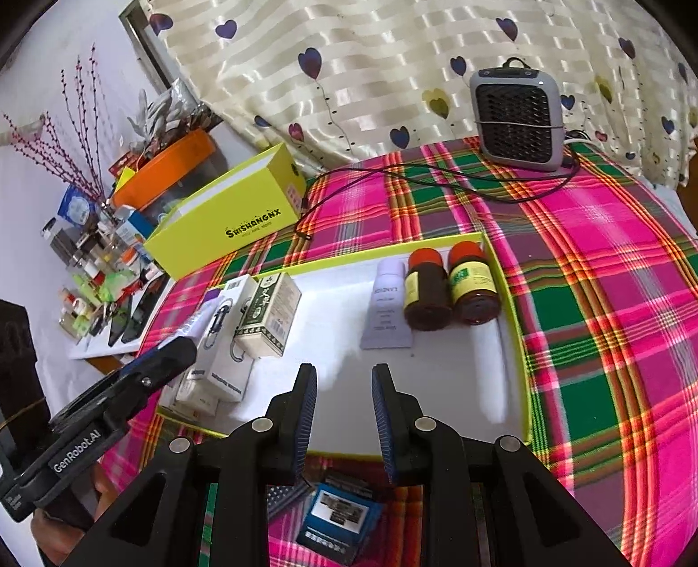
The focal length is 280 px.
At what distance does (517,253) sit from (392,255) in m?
0.11

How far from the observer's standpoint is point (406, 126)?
0.49 meters

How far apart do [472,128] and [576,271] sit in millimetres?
487

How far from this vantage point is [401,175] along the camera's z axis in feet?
1.21

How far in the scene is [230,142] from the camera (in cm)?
61.2

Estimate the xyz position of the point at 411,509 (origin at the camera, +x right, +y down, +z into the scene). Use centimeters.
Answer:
(3.5, 12.3, 11.2)

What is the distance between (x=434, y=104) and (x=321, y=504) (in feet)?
2.17

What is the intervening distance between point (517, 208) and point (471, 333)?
161mm

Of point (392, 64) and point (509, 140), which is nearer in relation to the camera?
point (509, 140)

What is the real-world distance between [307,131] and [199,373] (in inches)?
18.19

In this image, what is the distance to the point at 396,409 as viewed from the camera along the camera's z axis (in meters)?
0.09

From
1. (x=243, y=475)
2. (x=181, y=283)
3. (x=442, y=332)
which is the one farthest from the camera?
(x=181, y=283)

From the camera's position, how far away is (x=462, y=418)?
0.453ft

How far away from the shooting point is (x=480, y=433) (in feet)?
0.42

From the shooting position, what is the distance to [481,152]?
0.35m

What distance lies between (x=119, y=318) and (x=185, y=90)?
0.58 meters

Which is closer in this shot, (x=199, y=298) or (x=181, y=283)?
(x=199, y=298)

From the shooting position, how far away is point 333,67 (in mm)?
388

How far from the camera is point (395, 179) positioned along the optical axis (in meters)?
0.38

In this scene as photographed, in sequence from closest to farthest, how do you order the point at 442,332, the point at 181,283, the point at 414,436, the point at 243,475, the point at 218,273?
the point at 243,475
the point at 414,436
the point at 442,332
the point at 218,273
the point at 181,283

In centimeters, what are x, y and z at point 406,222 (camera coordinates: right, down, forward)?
(6.1, -6.6, 28.8)

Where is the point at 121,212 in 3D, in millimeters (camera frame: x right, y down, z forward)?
(-566, -187, 505)

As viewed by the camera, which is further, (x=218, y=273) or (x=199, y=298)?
(x=218, y=273)
